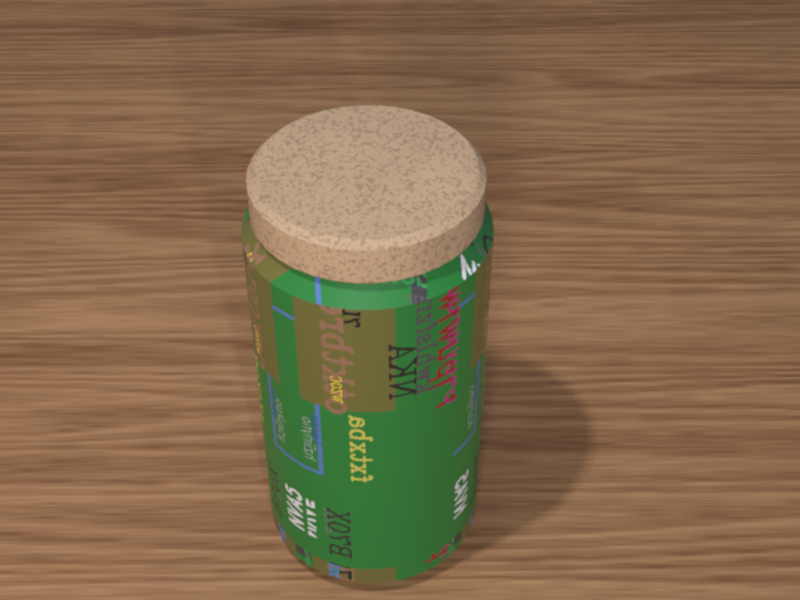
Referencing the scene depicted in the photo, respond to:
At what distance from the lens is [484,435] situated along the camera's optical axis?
1.513ft

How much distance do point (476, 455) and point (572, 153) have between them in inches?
9.35

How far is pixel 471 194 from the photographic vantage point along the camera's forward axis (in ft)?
1.075

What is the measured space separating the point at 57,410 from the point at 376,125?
0.640 feet

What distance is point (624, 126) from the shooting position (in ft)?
2.012

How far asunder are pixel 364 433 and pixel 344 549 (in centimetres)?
5.7

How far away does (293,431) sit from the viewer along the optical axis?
36.8 centimetres

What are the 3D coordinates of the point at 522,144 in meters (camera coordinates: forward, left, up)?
(0.602, -0.060, 0.076)

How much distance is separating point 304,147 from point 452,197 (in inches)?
1.84

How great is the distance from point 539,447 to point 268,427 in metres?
0.120

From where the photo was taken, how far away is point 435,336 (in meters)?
0.338

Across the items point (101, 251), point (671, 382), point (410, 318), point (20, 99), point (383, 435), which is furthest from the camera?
point (20, 99)

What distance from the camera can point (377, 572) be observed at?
402mm

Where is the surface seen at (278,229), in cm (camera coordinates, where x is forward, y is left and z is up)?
(32.0, 3.2, 1.8)

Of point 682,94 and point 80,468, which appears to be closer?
point 80,468

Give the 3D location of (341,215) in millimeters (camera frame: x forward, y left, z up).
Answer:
(321, 15, 22)

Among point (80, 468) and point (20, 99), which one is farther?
point (20, 99)

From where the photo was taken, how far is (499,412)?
47.0cm

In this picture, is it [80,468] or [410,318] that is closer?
[410,318]

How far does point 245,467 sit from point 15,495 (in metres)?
0.082

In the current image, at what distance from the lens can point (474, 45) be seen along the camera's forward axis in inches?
26.42

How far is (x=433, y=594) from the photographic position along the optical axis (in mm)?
409

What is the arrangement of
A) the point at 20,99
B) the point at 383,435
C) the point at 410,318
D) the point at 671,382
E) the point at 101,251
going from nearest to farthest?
the point at 410,318 < the point at 383,435 < the point at 671,382 < the point at 101,251 < the point at 20,99
